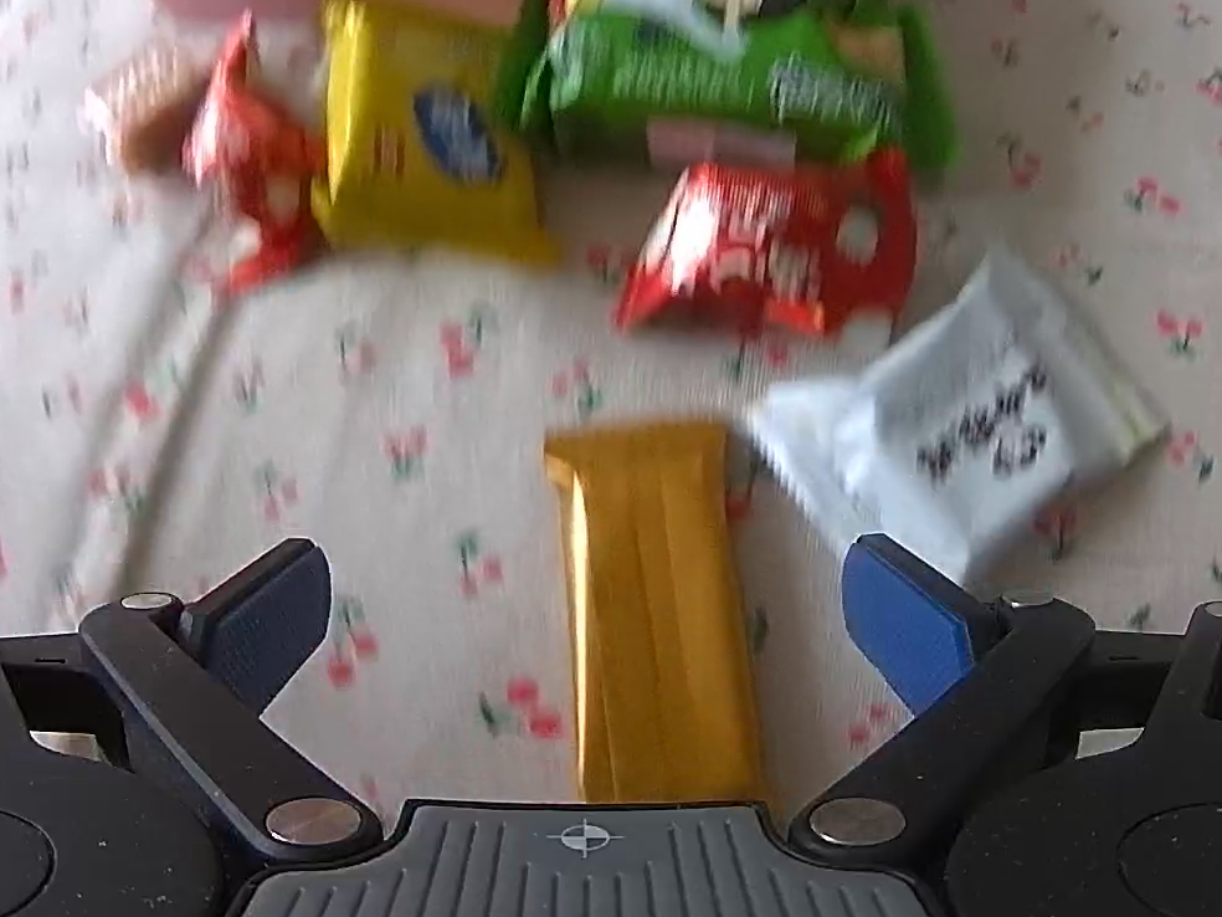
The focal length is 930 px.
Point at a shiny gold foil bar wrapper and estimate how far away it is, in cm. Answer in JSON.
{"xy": [665, 706], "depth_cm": 17.0}
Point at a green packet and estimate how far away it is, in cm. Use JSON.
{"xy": [617, 61], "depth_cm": 22.1}
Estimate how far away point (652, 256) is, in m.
0.220
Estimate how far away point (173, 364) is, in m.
0.234
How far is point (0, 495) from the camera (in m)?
0.217
